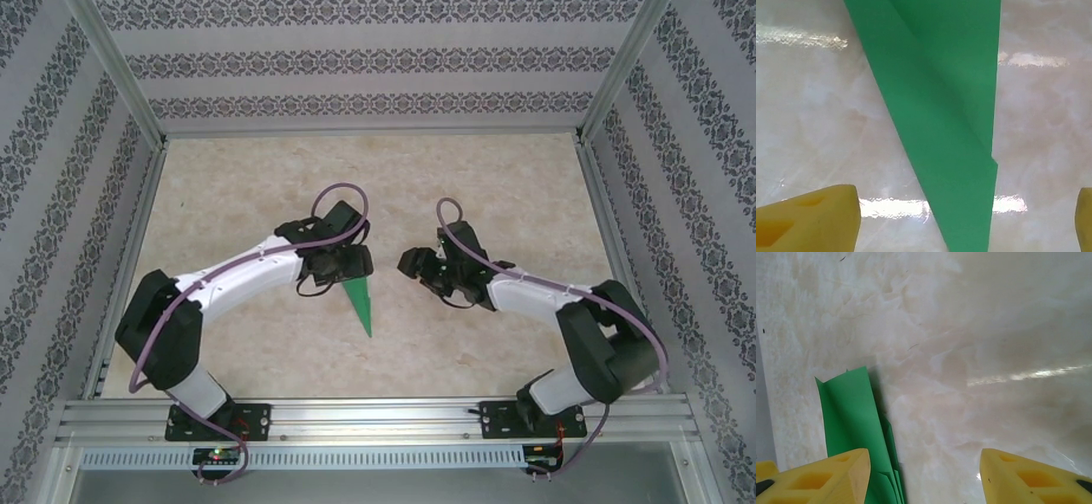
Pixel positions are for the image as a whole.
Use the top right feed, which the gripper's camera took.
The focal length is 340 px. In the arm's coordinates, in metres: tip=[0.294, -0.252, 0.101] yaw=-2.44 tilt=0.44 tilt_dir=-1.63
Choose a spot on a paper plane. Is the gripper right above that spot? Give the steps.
Paper plane: pixel (938, 111)
Going straight down, the gripper lands at: (917, 124)
Gap right in the picture ≈ 0.011 m
Gap up in the picture ≈ 0.007 m
Picture right, in the arm's axes = (cos(yaw), sin(yaw)) = (cos(-2.44), sin(-2.44)) = (-0.764, -0.645)
Picture up, in the arm's axes = (-sin(yaw), cos(yaw)) = (0.645, -0.764)
Move = gap right × picture right + gap up × picture up = 0.011 × (-0.764, -0.645) + 0.007 × (0.645, -0.764) = (-0.004, -0.012) m
New position = tip + move = (0.294, -0.252) + (-0.004, -0.012) = (0.290, -0.264) m
Distance to move = √((-0.004)² + (-0.012)²) = 0.013 m
Lined up (within 0.02 m)? 0.013 < 0.02, so yes
